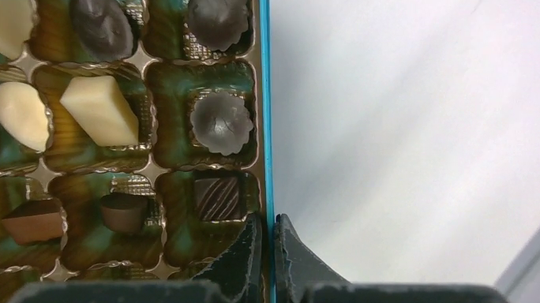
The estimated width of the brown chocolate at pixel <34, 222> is 2.7 centimeters.
